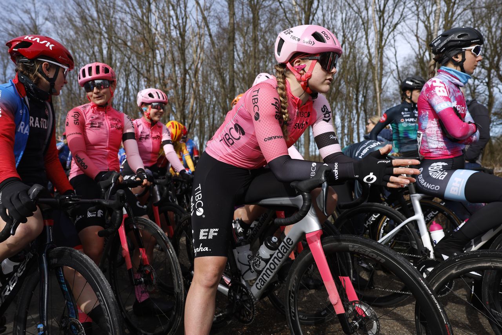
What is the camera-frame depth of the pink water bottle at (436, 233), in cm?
301.2
